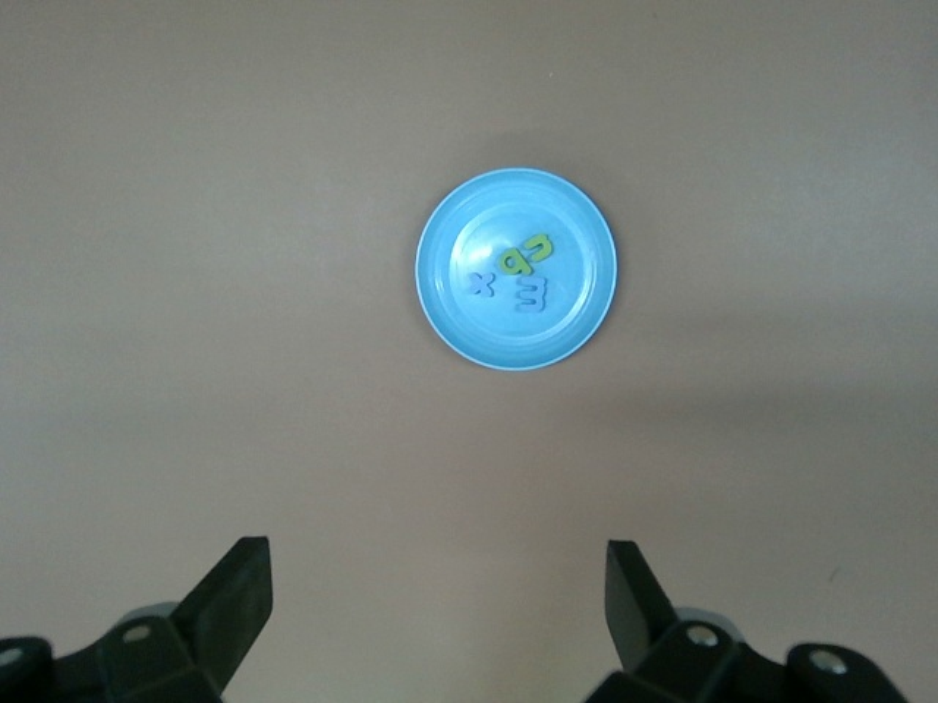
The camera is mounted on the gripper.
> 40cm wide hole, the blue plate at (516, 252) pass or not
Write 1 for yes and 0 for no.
1
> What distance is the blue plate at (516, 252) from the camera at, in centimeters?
57.4cm
